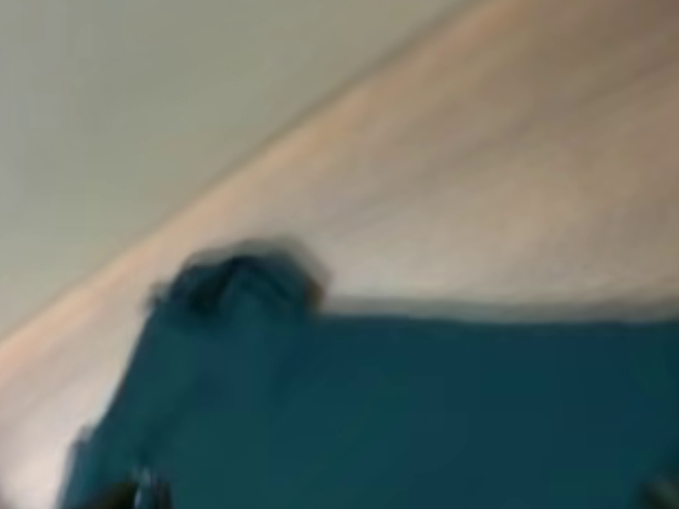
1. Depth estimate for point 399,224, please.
Estimated at 47.6 centimetres.
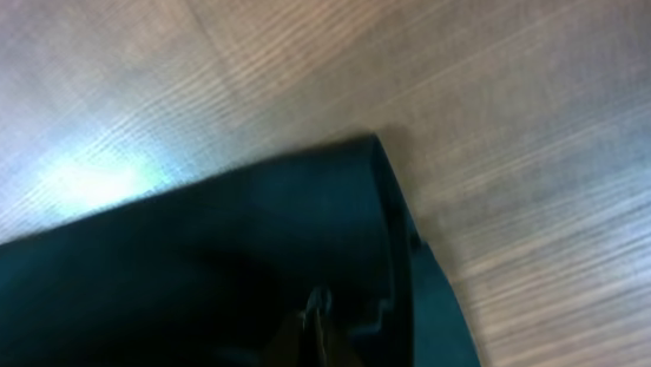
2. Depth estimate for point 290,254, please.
Estimated at 19.5 centimetres.
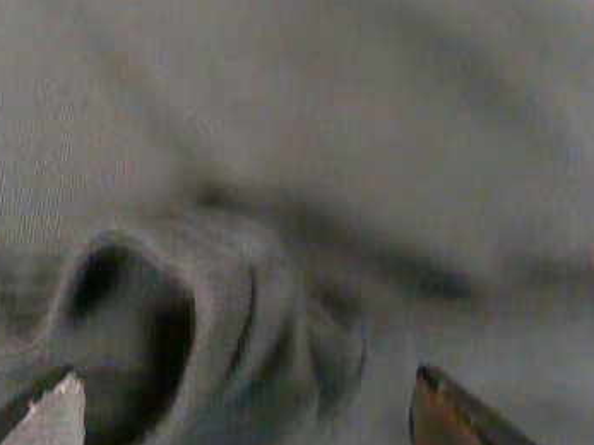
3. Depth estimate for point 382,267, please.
Estimated at 15.4 centimetres.
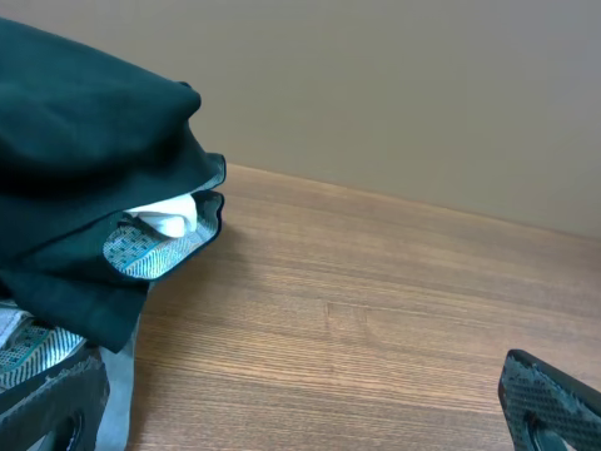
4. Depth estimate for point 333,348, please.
Estimated at 33.5 centimetres.
